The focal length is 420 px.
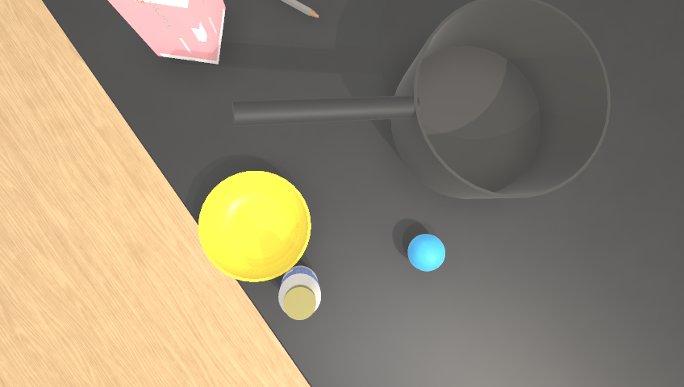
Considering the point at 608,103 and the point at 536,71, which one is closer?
the point at 608,103

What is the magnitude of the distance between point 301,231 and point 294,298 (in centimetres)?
10.5

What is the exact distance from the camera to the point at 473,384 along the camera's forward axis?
505 mm

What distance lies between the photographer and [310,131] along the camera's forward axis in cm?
50.0

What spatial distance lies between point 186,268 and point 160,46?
0.98 meters

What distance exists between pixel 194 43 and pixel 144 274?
3.465 feet

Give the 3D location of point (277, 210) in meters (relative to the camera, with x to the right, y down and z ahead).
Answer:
(-0.076, 0.019, 0.487)

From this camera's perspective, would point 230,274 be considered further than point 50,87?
No

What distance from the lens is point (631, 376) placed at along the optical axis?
52.5 cm

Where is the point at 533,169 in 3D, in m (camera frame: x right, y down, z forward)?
(0.229, -0.028, 0.499)

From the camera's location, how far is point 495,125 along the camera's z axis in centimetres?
51.9

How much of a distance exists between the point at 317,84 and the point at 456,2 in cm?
20.6

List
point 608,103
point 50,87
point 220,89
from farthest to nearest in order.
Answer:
point 50,87
point 220,89
point 608,103

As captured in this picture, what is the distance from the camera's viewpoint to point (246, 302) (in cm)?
132.1

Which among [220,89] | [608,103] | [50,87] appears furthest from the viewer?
[50,87]

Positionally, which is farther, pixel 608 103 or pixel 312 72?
pixel 312 72

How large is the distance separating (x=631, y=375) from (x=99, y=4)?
785 mm

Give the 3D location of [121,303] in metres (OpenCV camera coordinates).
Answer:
(-0.678, 0.338, 1.284)

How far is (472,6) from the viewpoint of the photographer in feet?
1.34

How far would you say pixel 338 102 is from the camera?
0.38 metres

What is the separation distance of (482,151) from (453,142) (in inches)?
1.52

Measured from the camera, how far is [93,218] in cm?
128.8

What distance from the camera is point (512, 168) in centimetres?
51.8
